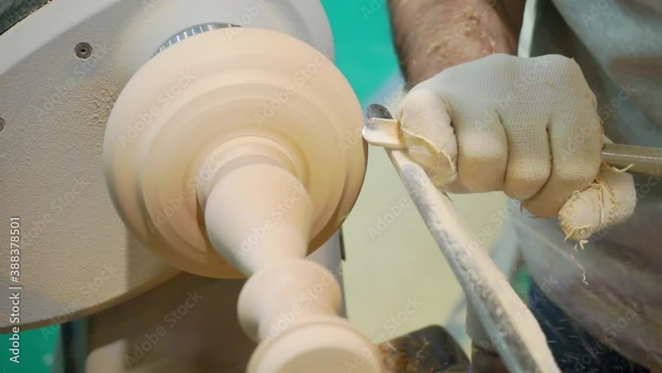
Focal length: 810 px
how far away is the knurled metal collar at (192, 34) from the white work glove at (519, 140)
Use centimetres. Tell me briefly.

Approximately 19.6cm.

If I drew a straight line from pixel (54, 150) to pixel (53, 110), how long would it be, in centimetres? Tell me briefly.

Just about 2.4cm.

what depth is the knurled metal collar at
Use centimetres. Tell me briefly.

It's roughly 46.1cm from the lens.

